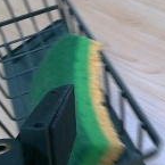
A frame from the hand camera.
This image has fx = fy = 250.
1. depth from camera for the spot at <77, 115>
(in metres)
0.136 meters
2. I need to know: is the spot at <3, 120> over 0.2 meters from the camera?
yes
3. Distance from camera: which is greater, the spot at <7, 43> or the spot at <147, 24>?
the spot at <147, 24>
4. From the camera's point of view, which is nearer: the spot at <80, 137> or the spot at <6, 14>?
the spot at <80, 137>
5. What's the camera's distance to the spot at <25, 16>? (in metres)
0.301 meters
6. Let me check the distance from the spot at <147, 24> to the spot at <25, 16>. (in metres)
0.167 meters
